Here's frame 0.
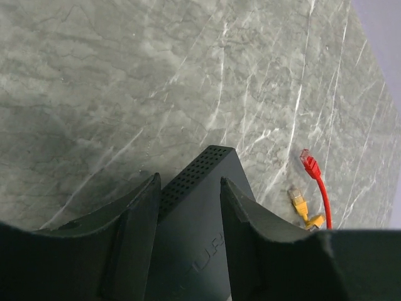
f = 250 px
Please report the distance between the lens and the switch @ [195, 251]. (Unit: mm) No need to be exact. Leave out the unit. 161
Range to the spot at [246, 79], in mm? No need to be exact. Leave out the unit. 216
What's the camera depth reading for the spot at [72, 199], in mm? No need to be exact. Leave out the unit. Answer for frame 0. 132
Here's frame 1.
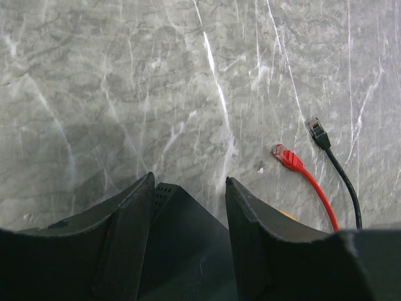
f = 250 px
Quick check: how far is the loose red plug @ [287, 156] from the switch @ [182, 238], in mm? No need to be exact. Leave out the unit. 152
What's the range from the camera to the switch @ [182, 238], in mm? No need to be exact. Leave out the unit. 146
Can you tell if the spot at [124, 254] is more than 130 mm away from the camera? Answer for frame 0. No
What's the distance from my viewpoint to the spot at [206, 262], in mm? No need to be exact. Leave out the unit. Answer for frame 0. 169
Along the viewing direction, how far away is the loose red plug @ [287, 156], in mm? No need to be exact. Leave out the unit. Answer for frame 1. 250
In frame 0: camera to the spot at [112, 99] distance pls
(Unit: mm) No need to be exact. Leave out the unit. 141
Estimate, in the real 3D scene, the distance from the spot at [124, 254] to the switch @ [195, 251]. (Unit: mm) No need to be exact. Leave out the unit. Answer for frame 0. 89
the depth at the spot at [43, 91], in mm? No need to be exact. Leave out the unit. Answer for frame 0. 118
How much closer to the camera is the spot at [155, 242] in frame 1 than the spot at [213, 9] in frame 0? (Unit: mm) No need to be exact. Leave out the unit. 46
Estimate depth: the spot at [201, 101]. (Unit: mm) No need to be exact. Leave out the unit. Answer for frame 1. 192
